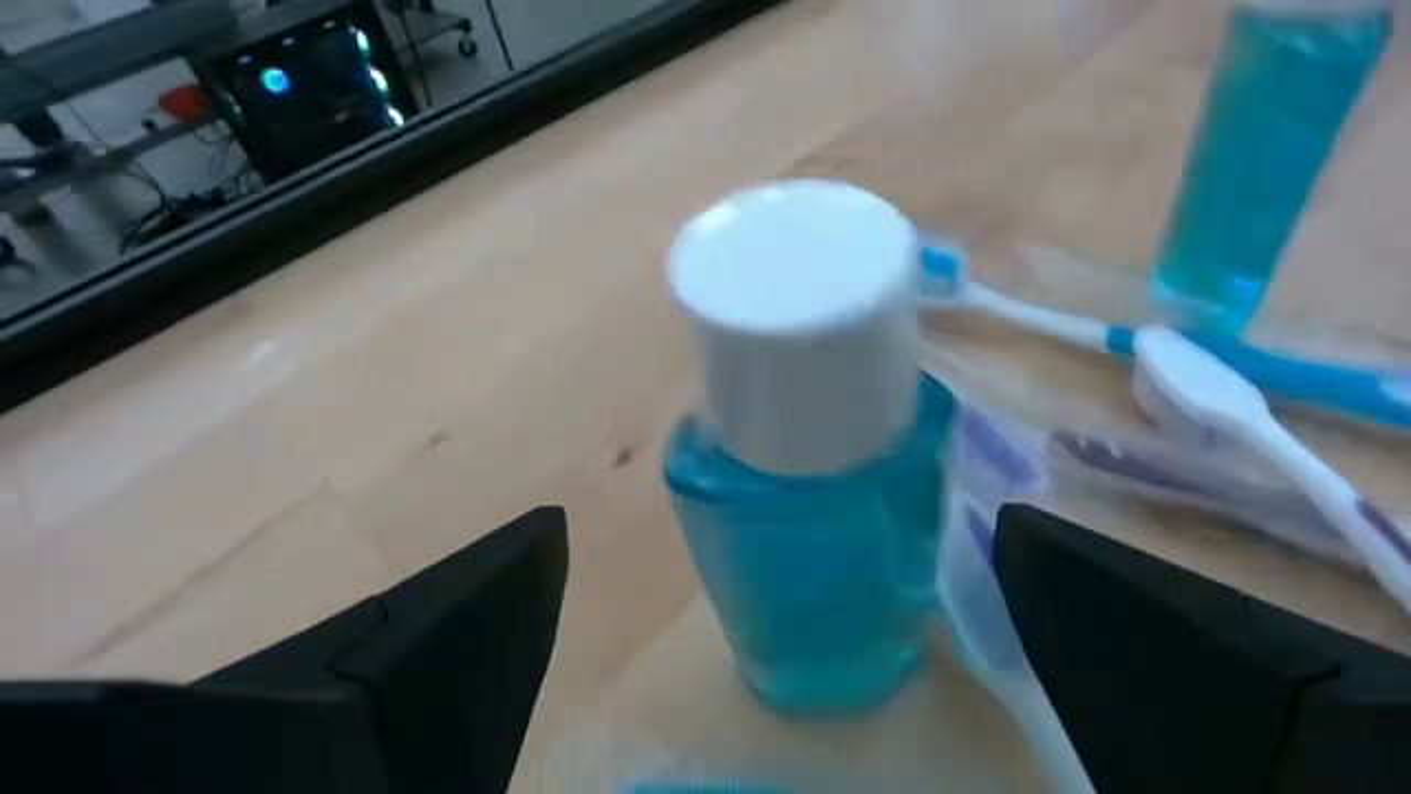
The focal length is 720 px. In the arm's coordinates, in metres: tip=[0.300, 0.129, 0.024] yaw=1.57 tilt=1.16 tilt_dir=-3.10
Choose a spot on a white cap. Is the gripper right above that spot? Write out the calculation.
White cap: pixel (796, 261)
Where the gripper would land: (777, 528)
Gap right in the picture ≈ 0.003 m
Gap up in the picture ≈ -0.009 m (as if seen from straight overhead; perspective puts the point's pixel above the landing spot)
Picture right, in the arm's axes = (cos(yaw), sin(yaw)) = (cos(1.57), sin(1.57)) = (0.001, 1.000)
Picture up, in the arm's axes = (-sin(yaw), cos(yaw)) = (-1.000, 0.001)
Move = gap right × picture right + gap up × picture up = 0.003 × (0.001, 1.000) + (-0.009) × (-1.000, 0.001) = (0.009, 0.003) m
Target = tip + move = (0.300, 0.129) + (0.009, 0.003) = (0.309, 0.132) m
Length of the move = √(0.009² + 0.003²) = 0.009 m
Lined up (within 0.02 m)? 0.009 < 0.02, so yes
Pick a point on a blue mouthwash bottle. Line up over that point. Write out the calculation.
Blue mouthwash bottle: pixel (805, 455)
Where the gripper would land: (777, 528)
Gap right in the picture ≈ 0.003 m
Gap up in the picture ≈ -0.017 m (as if seen from straight overhead; perspective puts the point's pixel above the landing spot)
Picture right, in the arm's axes = (cos(yaw), sin(yaw)) = (cos(1.57), sin(1.57)) = (0.001, 1.000)
Picture up, in the arm's axes = (-sin(yaw), cos(yaw)) = (-1.000, 0.001)
Move = gap right × picture right + gap up × picture up = 0.003 × (0.001, 1.000) + (-0.017) × (-1.000, 0.001) = (0.017, 0.003) m
Target = tip + move = (0.300, 0.129) + (0.017, 0.003) = (0.317, 0.132) m
Length of the move = √(0.017² + 0.003²) = 0.017 m
Lined up already (within 0.02 m)? 0.017 < 0.02, so yes
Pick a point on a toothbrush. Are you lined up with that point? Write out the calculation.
Toothbrush: pixel (1363, 393)
Where the gripper would land: (777, 528)
Gap right in the picture ≈ 0.118 m
Gap up in the picture ≈ 0.036 m
Picture right, in the arm's axes = (cos(yaw), sin(yaw)) = (cos(1.57), sin(1.57)) = (0.001, 1.000)
Picture up, in the arm's axes = (-sin(yaw), cos(yaw)) = (-1.000, 0.001)
Move = gap right × picture right + gap up × picture up = 0.118 × (0.001, 1.000) + 0.036 × (-1.000, 0.001) = (-0.036, 0.118) m
Target = tip + move = (0.300, 0.129) + (-0.036, 0.118) = (0.264, 0.247) m
Length of the move = √((-0.036)² + 0.118²) = 0.123 m
Lined up (within 0.02 m)? 0.123 ≥ 0.02, so no
